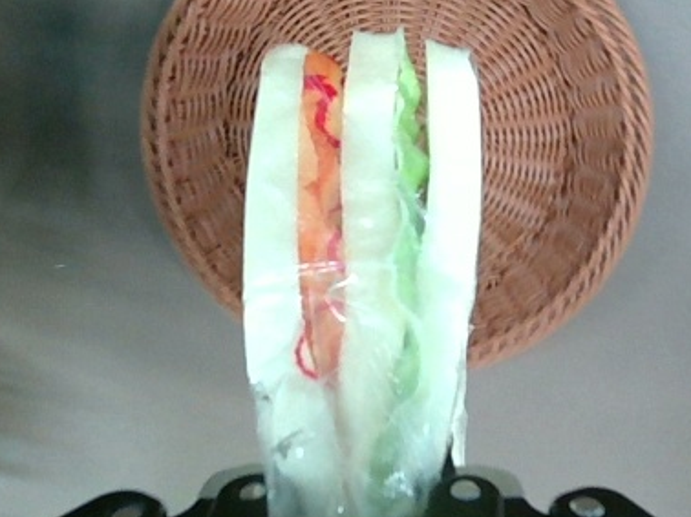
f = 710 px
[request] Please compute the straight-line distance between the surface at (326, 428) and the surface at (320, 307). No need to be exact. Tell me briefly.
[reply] Close to 2 centimetres.
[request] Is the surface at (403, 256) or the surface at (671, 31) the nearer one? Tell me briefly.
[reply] Pretty sure it's the surface at (403, 256).
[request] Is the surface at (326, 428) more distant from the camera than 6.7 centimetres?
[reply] yes
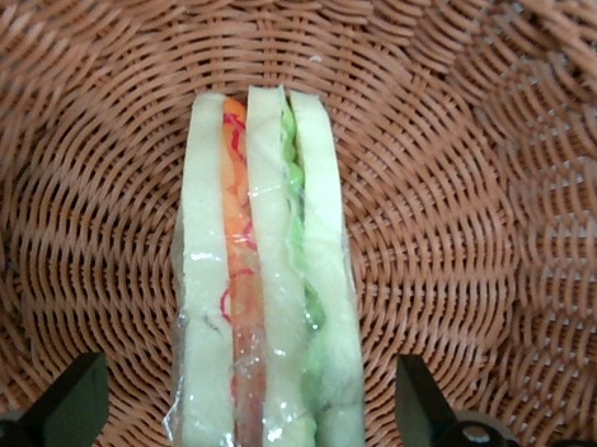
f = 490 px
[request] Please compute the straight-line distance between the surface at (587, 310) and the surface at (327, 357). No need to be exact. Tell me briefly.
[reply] Close to 11 centimetres.
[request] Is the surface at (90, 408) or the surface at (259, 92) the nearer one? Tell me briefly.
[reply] Pretty sure it's the surface at (90, 408).
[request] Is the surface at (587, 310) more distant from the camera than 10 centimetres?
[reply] yes
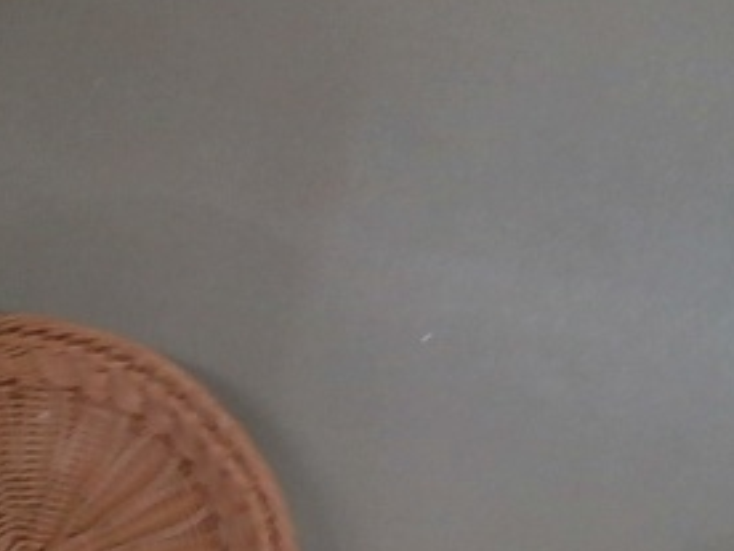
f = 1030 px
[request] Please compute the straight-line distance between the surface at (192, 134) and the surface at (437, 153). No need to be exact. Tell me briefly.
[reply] Close to 13 centimetres.
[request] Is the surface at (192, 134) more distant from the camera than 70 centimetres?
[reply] no
